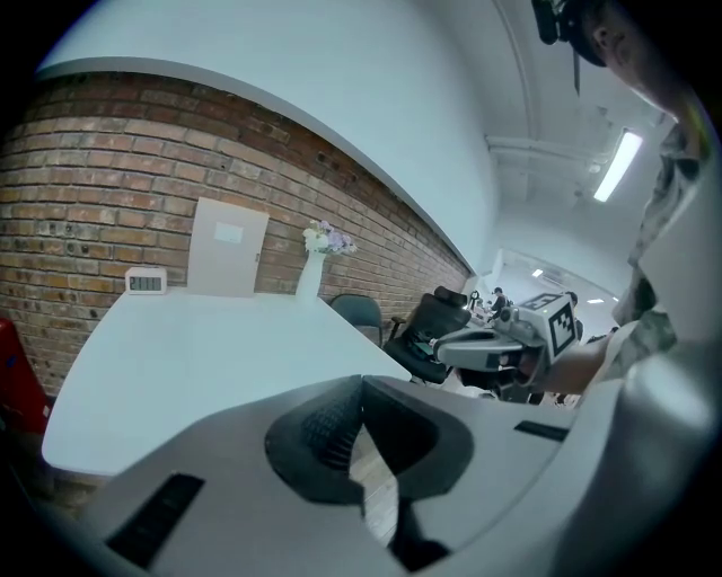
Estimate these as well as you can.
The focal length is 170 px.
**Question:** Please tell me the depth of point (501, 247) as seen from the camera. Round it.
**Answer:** 8 feet

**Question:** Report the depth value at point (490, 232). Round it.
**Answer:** 8 feet

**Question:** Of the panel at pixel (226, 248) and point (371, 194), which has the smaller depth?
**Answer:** the panel at pixel (226, 248)

